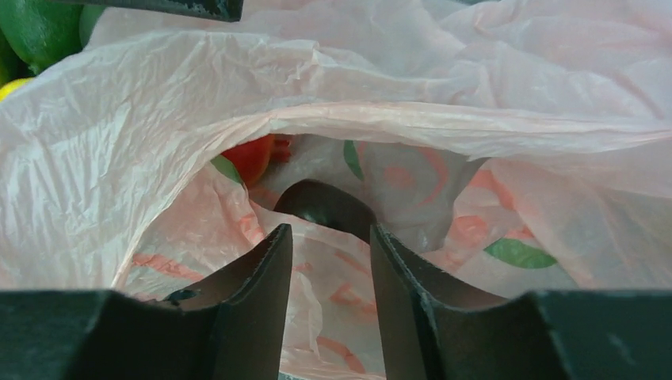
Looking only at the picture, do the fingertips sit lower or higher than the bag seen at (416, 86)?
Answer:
lower
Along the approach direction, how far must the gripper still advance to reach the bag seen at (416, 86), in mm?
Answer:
approx. 45 millimeters
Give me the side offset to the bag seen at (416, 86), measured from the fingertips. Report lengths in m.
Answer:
right 0.036 meters
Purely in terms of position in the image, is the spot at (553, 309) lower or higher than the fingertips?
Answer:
lower
